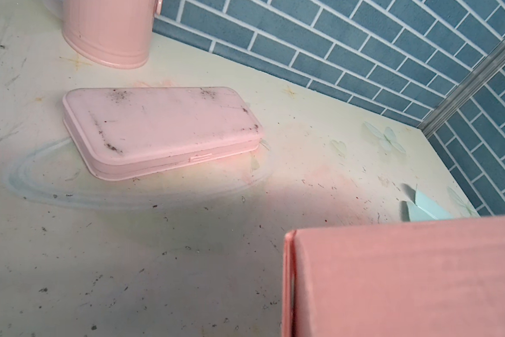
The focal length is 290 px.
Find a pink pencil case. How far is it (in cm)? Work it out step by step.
Position in the image: (138, 131)
Edges: (70, 134), (262, 133)
Size in the image = sqrt((262 - 70)**2 + (134 - 133)**2) = 192 px
Physical size ~ 19.9 cm
Depth = focal length * physical size / size in the image = 290 * 19.9 / 192 = 30.1 cm
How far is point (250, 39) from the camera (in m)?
0.534
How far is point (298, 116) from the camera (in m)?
0.518
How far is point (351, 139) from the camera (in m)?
0.574
